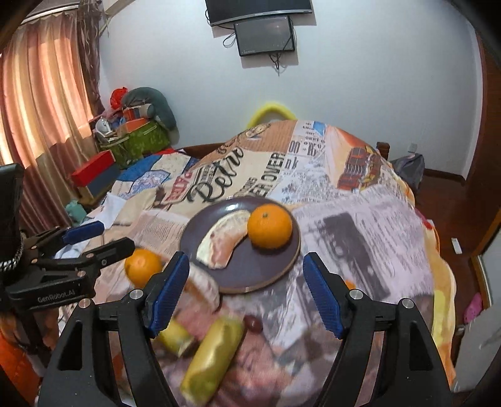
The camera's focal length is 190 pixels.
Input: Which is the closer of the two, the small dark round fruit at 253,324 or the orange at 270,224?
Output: the small dark round fruit
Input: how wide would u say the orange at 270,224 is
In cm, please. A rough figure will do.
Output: 6 centimetres
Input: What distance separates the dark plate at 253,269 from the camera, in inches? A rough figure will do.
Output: 10 inches
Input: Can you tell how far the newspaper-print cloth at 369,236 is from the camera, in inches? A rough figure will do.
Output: 11 inches
